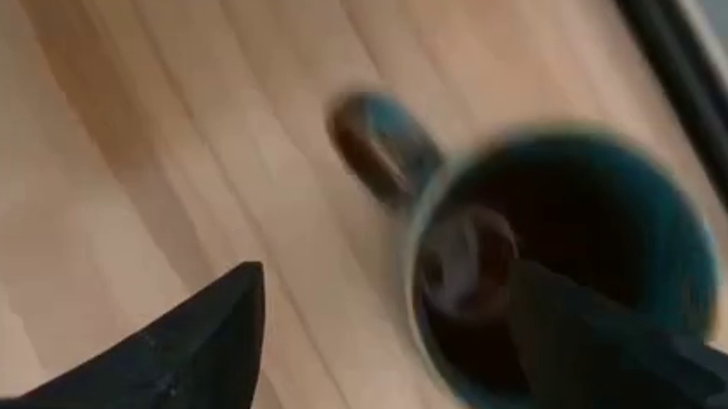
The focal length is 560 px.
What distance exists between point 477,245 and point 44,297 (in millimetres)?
208

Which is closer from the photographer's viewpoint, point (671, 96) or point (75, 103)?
point (75, 103)

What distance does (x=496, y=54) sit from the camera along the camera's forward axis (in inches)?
11.57

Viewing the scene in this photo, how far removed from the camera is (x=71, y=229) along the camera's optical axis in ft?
0.869

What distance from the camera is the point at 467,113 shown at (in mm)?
290

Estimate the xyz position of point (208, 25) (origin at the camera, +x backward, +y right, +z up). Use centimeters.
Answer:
(-27.8, -7.8, 9.1)

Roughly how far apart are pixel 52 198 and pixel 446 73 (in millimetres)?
205

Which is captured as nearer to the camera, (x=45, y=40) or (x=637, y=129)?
(x=45, y=40)

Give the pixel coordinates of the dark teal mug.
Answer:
(555, 262)

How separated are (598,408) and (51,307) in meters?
0.259

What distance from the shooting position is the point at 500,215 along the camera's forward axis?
272 mm

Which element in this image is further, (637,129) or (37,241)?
(637,129)

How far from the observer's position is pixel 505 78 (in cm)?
29.3

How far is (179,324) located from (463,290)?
21.0 centimetres

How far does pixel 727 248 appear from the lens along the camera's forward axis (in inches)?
11.94

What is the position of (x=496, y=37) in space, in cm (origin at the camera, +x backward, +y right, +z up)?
(-29.5, 6.9, 8.8)

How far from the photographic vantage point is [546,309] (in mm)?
91

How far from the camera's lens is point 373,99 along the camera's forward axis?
0.935 ft
